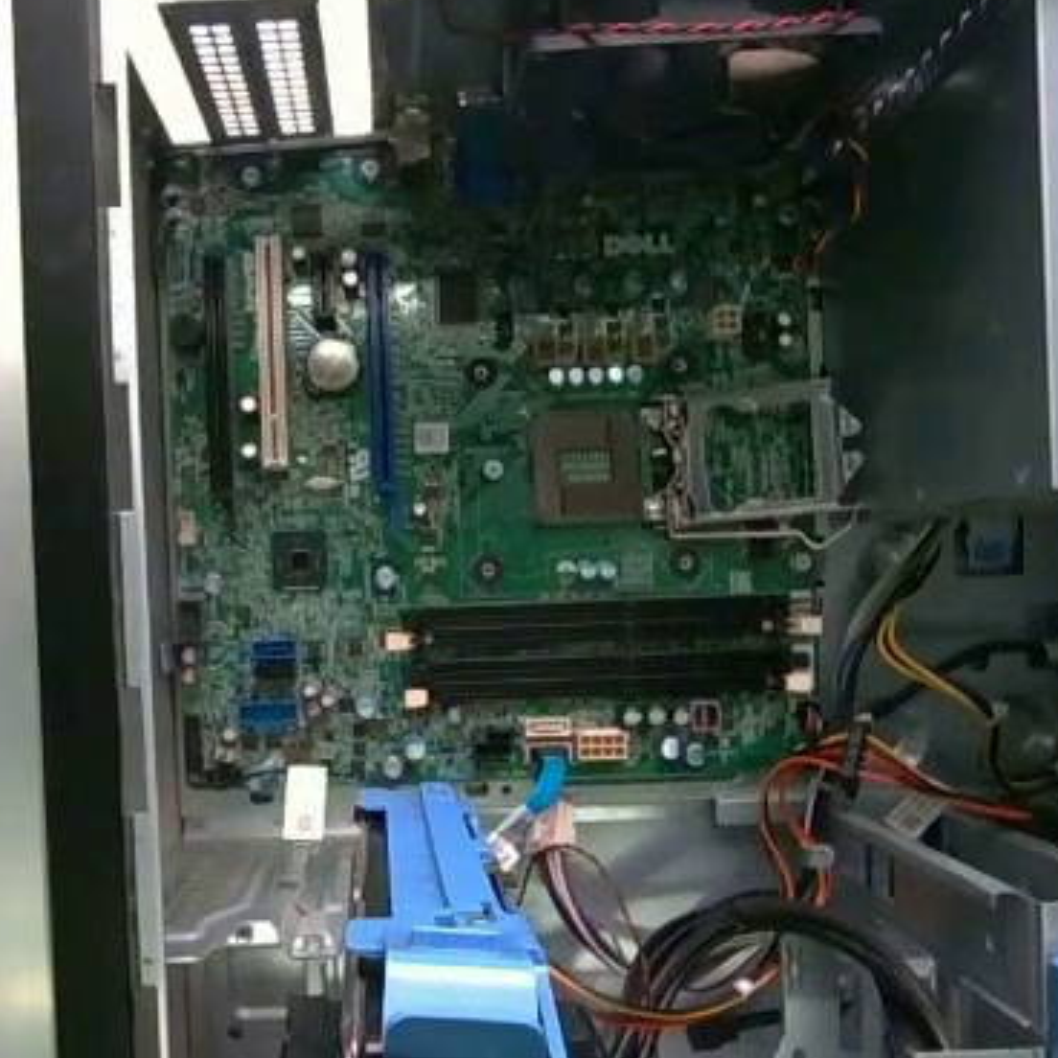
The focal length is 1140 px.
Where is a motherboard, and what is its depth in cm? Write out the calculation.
Position in the image: (510, 461)
Edges: (170, 469), (851, 462)
Span in pixels = sqrt((851 - 170)^2 + (469 - 462)^2) = 681 px
Physical span: about 24.8 cm
Depth = focal length * physical span / span in pixels = 1140 * 24.8 / 681 = 41.5 cm
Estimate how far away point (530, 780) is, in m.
0.431
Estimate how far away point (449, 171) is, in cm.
42.7
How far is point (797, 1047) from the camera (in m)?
0.391
